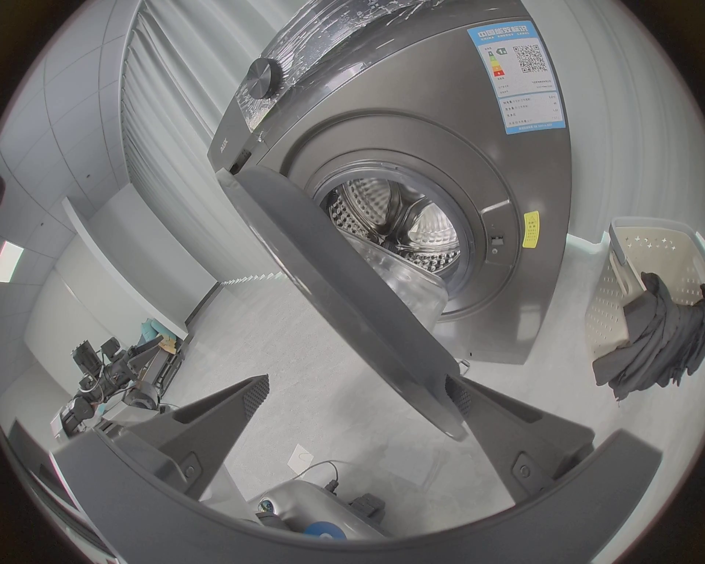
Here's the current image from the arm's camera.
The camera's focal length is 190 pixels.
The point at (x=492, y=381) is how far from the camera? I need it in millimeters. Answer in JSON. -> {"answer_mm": 451}
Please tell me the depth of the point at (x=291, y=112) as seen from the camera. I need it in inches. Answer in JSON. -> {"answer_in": 8}
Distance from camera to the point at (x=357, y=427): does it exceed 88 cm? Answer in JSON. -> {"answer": false}
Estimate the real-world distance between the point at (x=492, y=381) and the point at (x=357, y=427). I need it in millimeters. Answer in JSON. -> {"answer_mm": 463}
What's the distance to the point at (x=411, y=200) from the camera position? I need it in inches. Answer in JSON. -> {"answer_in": 21}
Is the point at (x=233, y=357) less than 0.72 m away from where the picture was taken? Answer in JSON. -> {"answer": false}
